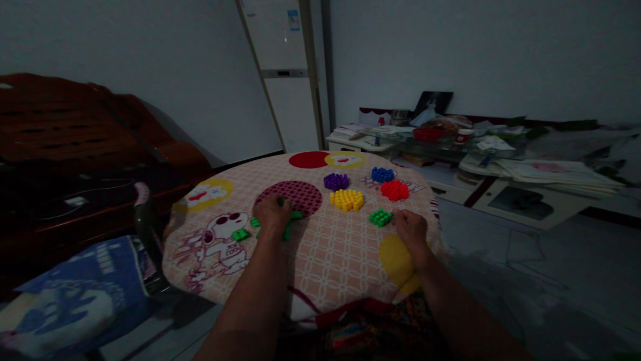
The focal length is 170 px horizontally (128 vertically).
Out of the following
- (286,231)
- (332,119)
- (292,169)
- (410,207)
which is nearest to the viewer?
(286,231)

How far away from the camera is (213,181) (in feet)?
2.39

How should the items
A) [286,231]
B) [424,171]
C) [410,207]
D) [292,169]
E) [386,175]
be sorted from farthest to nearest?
[424,171]
[292,169]
[386,175]
[410,207]
[286,231]

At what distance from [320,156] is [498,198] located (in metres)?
1.11

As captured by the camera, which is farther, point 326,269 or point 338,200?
point 338,200

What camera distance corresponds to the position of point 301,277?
1.072 feet

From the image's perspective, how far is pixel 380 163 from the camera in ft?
2.46

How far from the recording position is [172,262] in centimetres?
41.2

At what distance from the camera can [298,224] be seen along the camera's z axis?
1.498ft

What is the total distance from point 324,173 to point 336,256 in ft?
1.45

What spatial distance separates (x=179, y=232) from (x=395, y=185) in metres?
0.64

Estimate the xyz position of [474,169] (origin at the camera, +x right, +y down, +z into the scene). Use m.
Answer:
(0.851, -0.084, 0.833)

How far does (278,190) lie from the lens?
24.67 inches

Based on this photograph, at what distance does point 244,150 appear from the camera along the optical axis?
6.019ft

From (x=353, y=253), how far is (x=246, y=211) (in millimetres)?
354

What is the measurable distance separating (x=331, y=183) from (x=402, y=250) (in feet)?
1.10

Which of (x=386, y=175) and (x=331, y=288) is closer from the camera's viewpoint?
(x=331, y=288)

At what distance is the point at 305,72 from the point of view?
138.2 centimetres

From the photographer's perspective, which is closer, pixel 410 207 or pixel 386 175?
pixel 410 207

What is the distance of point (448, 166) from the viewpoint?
1226mm

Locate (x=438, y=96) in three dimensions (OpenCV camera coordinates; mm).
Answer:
(794, -744, 1086)

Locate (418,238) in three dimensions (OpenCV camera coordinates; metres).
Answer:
(0.206, 0.161, 0.320)

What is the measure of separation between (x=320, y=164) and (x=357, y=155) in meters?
0.21
